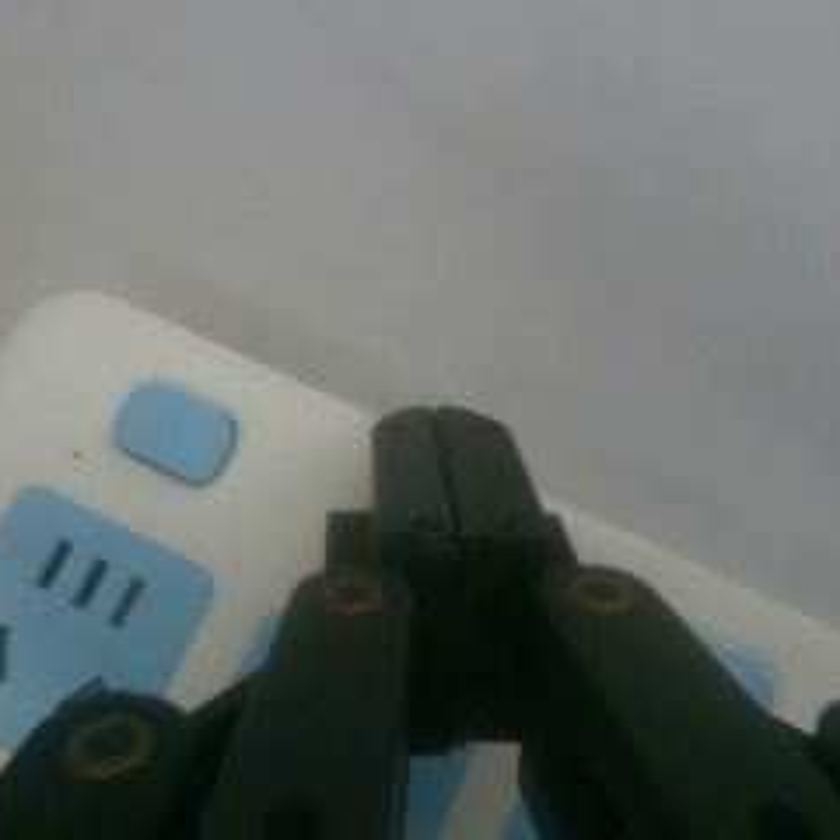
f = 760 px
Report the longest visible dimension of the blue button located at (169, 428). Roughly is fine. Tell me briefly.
Best guess, 0.02 m.

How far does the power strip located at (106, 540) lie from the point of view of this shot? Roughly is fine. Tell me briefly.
Roughly 0.11 m from the viewpoint.

